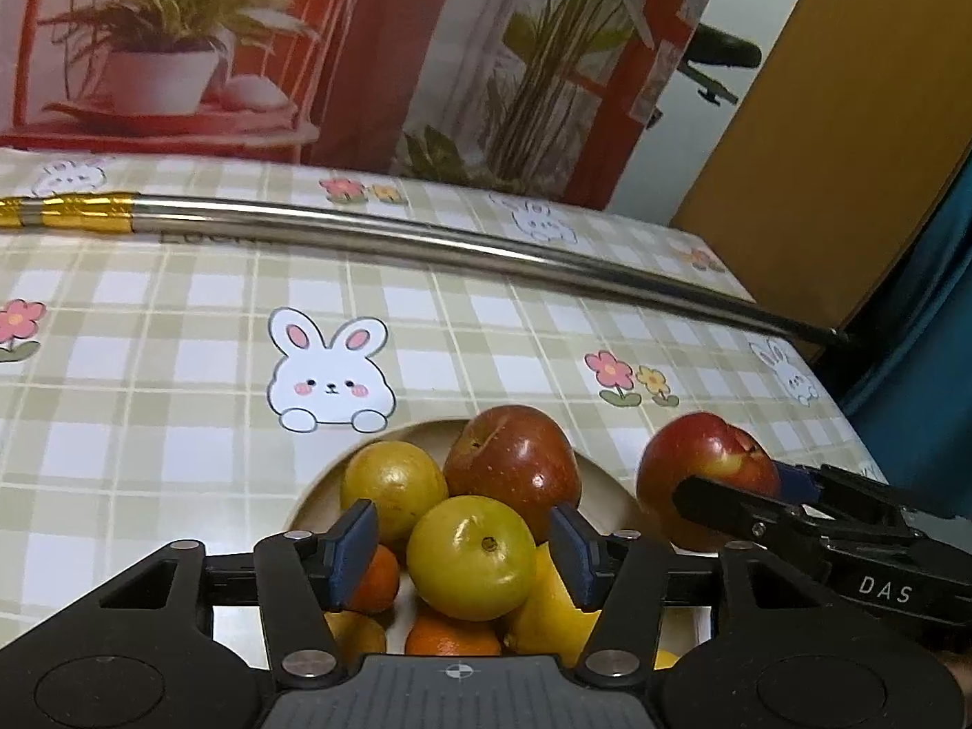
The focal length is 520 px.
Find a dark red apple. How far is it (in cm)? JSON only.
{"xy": [510, 454], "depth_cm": 21.0}
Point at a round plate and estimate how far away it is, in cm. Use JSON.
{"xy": [609, 504], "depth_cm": 26.2}
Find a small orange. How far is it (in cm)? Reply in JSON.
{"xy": [437, 634], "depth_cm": 17.7}
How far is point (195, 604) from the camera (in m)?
0.071
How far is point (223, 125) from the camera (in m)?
0.539
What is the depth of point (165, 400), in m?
0.237
